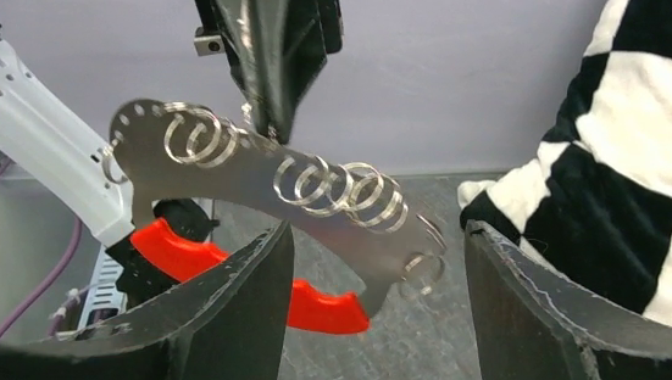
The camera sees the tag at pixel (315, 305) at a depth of 23.3 cm.
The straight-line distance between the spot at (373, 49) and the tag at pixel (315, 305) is 60.6 cm.
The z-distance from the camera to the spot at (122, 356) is 6.1 cm.
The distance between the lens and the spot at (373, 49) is 77.7 cm.
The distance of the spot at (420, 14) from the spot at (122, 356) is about 75.7 cm.
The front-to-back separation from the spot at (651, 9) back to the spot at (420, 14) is 18.0 cm.
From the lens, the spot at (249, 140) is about 21.1 cm away.
